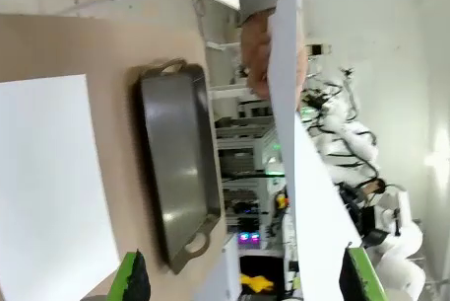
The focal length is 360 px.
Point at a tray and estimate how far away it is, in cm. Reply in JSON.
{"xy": [172, 89], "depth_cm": 72.0}
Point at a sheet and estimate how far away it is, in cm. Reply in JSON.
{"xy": [26, 130], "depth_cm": 36.2}
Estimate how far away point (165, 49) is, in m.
0.702
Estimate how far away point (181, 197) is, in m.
0.738
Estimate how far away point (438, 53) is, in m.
4.159
